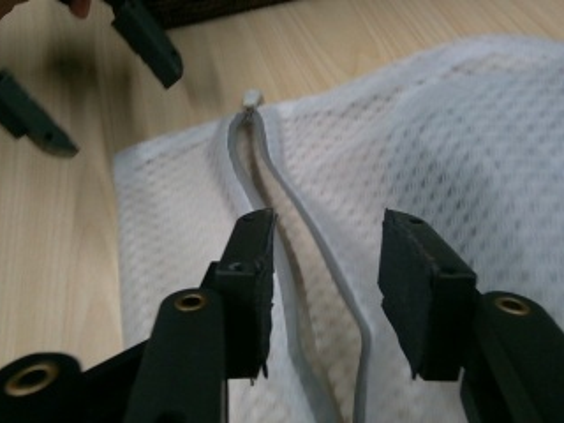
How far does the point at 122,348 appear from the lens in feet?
0.546

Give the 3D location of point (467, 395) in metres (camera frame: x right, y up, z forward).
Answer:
(0.034, -0.034, 0.069)

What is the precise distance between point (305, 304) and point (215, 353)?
11.7 cm

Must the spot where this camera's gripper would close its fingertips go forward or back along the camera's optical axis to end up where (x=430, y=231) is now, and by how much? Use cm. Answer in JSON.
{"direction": "back", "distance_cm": 2.5}

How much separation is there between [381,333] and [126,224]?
13.5cm

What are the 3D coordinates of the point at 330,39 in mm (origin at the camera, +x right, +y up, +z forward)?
(33, 117, 259)

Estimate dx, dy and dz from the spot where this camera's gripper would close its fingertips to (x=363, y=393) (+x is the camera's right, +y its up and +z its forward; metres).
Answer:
(0.020, -0.063, 0.033)

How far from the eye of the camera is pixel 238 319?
2.92 inches

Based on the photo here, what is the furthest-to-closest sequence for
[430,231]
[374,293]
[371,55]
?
1. [371,55]
2. [374,293]
3. [430,231]

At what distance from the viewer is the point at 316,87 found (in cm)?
23.7

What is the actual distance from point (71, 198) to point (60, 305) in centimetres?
6.0

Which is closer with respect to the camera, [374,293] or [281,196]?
[374,293]

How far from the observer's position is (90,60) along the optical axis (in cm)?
26.8

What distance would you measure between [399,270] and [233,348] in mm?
41

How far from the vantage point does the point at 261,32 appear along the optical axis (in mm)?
268

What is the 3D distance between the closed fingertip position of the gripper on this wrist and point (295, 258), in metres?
0.071

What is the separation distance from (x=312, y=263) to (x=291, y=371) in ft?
0.158

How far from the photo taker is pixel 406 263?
84 mm

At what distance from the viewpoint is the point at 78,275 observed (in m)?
0.186

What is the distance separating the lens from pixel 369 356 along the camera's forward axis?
150mm

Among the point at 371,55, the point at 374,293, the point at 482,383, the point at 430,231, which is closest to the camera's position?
the point at 482,383

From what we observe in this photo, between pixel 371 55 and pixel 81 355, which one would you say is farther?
pixel 371 55

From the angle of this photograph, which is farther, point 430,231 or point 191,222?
point 191,222

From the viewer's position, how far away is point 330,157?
0.677 ft

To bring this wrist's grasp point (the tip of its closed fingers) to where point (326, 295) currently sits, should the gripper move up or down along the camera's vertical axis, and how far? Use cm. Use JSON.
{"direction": "down", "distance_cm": 3.1}

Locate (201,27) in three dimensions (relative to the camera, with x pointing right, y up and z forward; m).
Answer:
(-0.058, 0.133, 0.277)

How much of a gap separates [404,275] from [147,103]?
210 millimetres
